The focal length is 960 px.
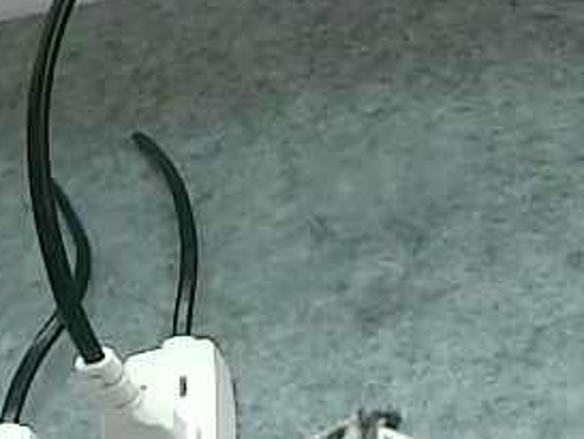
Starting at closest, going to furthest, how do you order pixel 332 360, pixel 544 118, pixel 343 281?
pixel 332 360
pixel 343 281
pixel 544 118

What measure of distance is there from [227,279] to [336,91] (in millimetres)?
98

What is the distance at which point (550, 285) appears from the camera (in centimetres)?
27.5

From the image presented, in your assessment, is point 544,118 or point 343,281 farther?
point 544,118

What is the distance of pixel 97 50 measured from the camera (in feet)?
1.48

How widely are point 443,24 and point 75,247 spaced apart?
167 millimetres

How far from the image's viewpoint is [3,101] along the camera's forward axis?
444mm

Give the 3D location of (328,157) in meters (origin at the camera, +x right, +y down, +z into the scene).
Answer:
(0.013, -0.022, 0.349)

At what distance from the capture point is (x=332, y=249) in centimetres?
31.4

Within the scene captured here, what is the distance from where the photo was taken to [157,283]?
0.33 metres

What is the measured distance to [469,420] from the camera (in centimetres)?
25.0

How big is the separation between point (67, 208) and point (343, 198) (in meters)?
0.11

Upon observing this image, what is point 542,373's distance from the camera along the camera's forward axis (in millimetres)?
254

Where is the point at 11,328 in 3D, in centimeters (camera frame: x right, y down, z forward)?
(-9.3, 3.7, 33.3)

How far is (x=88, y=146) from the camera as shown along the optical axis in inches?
15.73

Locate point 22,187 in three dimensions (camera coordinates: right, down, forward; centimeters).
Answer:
(-10.4, -1.2, 39.2)

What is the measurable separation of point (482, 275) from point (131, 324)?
0.11m

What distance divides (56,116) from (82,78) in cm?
2.6

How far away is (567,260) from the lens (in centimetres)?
28.0

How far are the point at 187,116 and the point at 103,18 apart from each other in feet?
0.34

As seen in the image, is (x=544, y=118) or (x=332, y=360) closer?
(x=332, y=360)

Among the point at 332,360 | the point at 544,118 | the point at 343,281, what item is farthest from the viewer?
the point at 544,118
